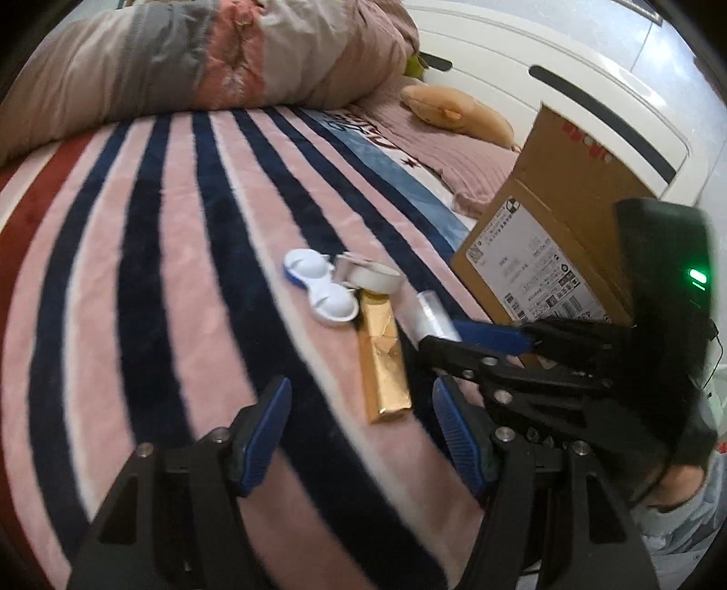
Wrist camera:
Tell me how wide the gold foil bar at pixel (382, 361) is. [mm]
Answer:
23 mm
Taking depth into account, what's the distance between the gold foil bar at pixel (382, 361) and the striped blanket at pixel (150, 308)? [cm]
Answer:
13.4 cm
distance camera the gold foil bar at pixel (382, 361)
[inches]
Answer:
5.8 in
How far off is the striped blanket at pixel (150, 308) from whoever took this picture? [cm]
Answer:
12.2 cm
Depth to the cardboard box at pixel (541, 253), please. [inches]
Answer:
7.0 in
